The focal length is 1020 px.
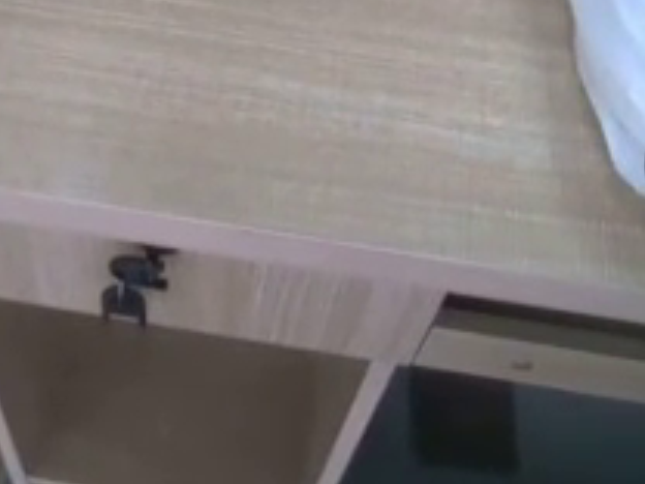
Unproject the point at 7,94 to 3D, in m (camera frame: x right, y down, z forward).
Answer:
(-0.146, -0.068, 0.456)

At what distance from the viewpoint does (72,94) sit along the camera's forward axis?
46.2cm

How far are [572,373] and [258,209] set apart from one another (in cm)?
21.5

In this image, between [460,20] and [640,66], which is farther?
[460,20]

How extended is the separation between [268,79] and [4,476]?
67.0 centimetres

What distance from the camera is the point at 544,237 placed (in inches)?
18.29

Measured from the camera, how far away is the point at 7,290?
1.755ft

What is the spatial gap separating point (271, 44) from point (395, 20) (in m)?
0.066

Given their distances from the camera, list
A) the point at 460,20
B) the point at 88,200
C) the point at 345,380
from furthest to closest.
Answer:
1. the point at 345,380
2. the point at 460,20
3. the point at 88,200

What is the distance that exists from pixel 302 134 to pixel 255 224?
5.4 cm

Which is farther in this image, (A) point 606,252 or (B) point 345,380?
(B) point 345,380

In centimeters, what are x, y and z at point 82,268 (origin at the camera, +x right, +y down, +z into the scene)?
(-11.9, 1.3, 49.6)

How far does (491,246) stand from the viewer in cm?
45.7

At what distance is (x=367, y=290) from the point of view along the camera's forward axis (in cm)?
50.6

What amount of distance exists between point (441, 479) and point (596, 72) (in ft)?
2.401

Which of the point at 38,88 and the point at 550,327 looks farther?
the point at 550,327

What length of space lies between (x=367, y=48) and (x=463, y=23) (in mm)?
53

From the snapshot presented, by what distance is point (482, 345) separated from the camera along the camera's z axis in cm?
54.9

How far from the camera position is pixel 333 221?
450 mm

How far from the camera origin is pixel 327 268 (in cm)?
46.3

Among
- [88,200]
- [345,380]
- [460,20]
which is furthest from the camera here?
[345,380]

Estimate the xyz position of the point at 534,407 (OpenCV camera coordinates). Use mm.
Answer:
(228, 182, 1198)

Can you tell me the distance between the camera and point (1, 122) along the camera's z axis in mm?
449
